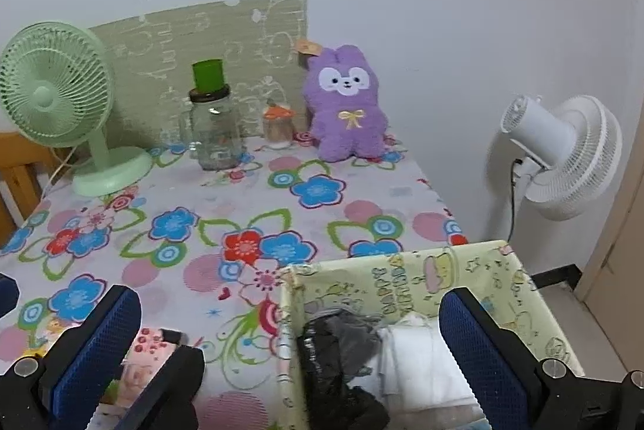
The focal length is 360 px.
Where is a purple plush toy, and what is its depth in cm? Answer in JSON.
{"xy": [349, 125], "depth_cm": 58.8}
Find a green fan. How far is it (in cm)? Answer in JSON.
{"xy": [52, 77], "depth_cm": 42.7}
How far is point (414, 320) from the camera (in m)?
0.254
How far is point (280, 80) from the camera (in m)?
0.689
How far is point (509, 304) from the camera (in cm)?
24.1
